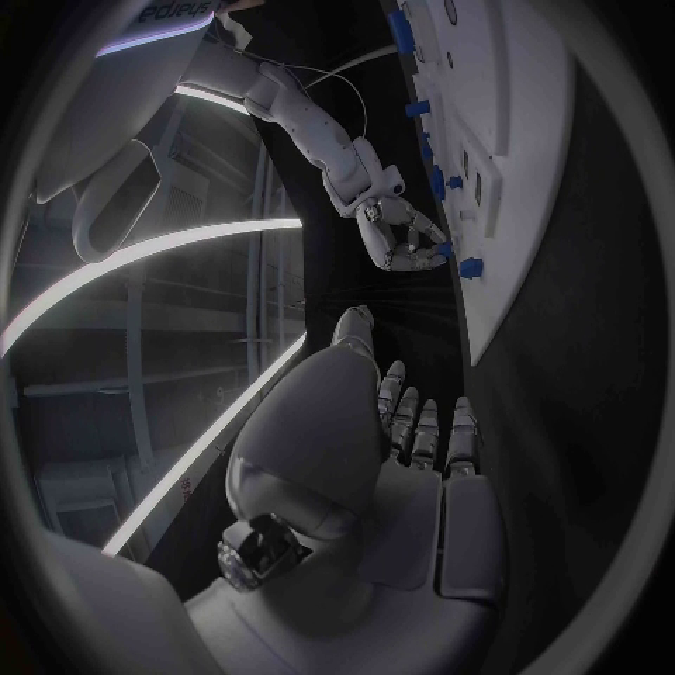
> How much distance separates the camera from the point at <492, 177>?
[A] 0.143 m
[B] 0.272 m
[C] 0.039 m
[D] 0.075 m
D
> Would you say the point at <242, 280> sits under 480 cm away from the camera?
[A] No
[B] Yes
B
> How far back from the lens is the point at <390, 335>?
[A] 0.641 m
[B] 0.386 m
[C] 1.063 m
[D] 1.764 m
C
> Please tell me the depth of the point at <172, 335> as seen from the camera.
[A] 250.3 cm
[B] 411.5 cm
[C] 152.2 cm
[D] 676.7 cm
C
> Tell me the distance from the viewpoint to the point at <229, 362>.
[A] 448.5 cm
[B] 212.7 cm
B
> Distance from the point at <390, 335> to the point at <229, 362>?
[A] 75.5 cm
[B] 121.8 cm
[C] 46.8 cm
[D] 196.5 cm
D
